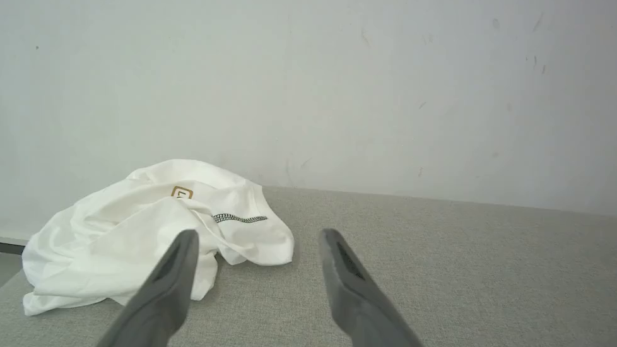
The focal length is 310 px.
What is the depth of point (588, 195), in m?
0.569
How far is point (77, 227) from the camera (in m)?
0.318
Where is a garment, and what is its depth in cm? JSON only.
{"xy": [93, 252], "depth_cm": 28.5}
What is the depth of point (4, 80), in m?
0.654
